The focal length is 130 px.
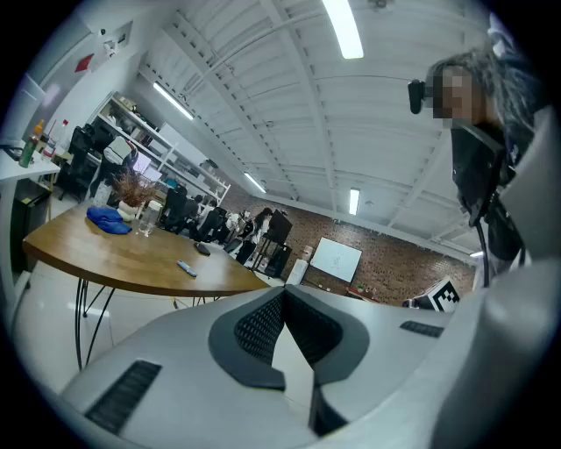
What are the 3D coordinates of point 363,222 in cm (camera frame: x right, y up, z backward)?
(239.3, 2.4, -352.2)

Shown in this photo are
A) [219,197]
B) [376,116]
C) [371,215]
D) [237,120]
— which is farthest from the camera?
[219,197]

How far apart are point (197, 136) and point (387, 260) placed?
6208 mm

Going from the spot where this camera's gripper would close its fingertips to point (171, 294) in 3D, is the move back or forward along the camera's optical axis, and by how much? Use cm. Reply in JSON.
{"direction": "forward", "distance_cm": 18.1}

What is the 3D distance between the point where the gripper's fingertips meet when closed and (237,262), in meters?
0.93

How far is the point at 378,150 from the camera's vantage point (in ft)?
5.53

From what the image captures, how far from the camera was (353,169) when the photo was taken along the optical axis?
2.35 meters

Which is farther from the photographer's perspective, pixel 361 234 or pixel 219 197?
pixel 219 197

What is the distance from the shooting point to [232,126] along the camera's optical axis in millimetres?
2560

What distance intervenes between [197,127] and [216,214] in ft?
8.01

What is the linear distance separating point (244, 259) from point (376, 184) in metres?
2.97

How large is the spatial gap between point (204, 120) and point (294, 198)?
3.53 meters

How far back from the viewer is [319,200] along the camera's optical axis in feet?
13.67

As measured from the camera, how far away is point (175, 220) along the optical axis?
214.2cm

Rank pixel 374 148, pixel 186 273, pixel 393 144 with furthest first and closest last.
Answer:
pixel 374 148, pixel 393 144, pixel 186 273

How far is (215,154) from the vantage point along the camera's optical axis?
3537 millimetres

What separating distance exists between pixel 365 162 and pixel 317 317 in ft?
8.98

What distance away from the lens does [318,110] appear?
4.741 feet

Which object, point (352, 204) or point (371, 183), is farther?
point (352, 204)

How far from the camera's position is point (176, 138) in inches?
106.83

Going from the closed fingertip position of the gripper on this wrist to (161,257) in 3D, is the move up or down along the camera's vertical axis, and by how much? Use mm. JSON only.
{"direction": "down", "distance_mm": 82}

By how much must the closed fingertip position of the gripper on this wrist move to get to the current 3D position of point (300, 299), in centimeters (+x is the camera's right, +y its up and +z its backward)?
(0.5, 0.0, 2.6)

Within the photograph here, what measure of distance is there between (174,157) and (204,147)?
0.92 m

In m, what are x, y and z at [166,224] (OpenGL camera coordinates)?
(-2.159, -0.018, -2.045)

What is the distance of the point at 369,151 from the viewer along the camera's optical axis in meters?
1.79

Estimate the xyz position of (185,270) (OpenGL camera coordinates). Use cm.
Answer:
(-37.5, -18.6, -43.6)

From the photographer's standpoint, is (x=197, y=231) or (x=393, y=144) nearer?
(x=393, y=144)
